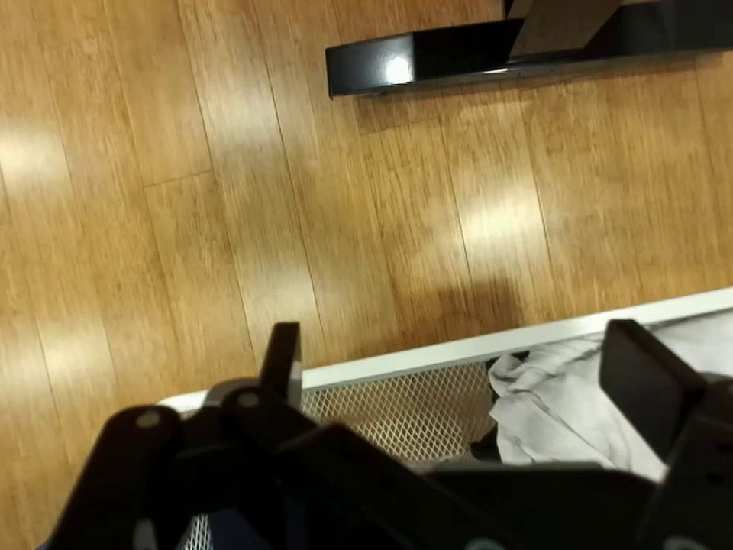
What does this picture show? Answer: A dark gripper is held over a white-rimmed mesh basket with light-coloured cloth in it, on a wooden floor near a shiny black object.
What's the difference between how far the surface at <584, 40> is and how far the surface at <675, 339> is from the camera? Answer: by 39.8 cm
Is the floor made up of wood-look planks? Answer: Yes, the floor has wood-look planks.
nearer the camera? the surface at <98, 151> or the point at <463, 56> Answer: The nearer one is the point at <463, 56>.
